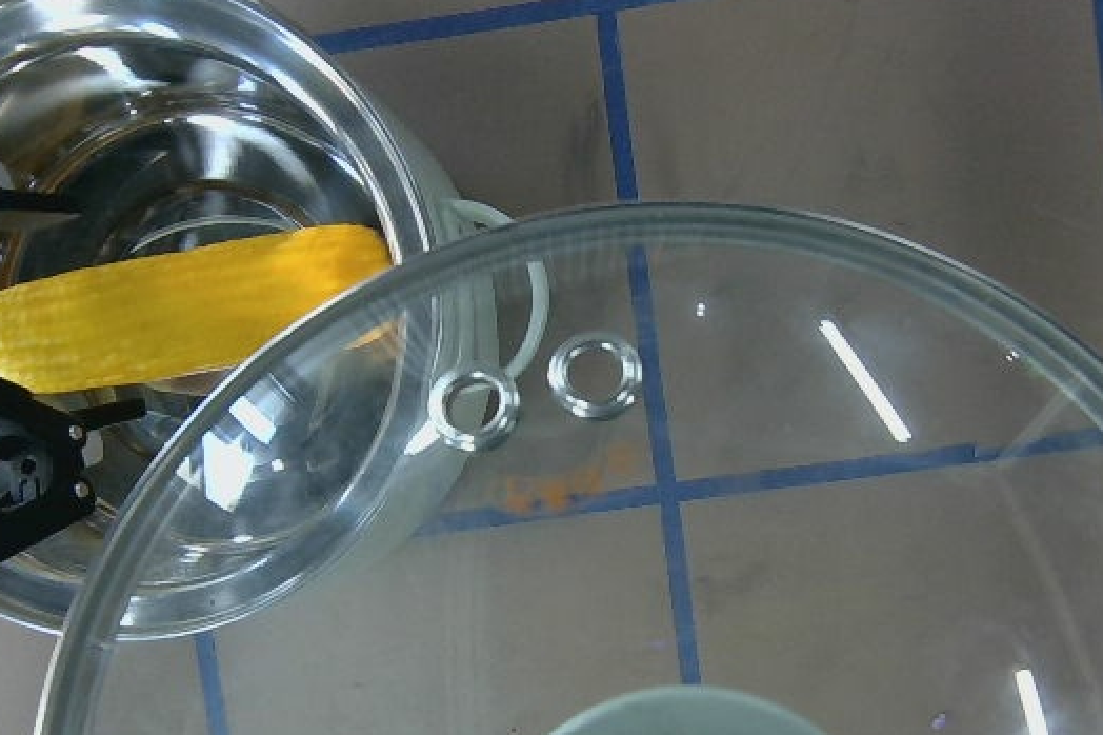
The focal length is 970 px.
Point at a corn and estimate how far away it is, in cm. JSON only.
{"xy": [179, 312], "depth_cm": 38.6}
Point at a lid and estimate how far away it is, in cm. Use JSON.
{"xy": [872, 506], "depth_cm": 46.7}
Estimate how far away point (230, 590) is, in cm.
33.4
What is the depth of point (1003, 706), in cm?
43.2
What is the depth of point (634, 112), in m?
0.46
